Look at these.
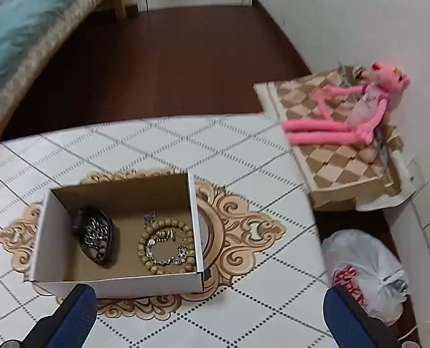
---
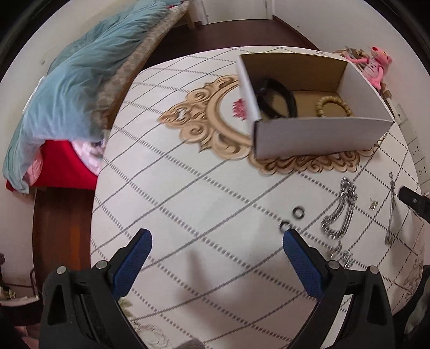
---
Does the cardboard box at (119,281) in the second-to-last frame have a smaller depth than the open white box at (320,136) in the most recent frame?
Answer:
nope
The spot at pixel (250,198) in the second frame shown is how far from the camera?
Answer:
17.1 centimeters
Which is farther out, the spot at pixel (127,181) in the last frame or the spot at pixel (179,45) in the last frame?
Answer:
the spot at pixel (179,45) in the last frame
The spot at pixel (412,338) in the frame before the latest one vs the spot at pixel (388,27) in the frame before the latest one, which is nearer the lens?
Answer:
the spot at pixel (412,338) in the frame before the latest one
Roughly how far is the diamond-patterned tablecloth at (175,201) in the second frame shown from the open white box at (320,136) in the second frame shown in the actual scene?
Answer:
17.2 centimeters
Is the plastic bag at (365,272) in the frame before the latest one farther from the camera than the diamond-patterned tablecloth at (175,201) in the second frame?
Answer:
yep
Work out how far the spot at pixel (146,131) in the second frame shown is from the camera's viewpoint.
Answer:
23.2 centimeters
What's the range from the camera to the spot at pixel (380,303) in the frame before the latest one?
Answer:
54.3 centimeters
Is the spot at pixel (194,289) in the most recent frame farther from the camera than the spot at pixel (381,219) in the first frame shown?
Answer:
nope
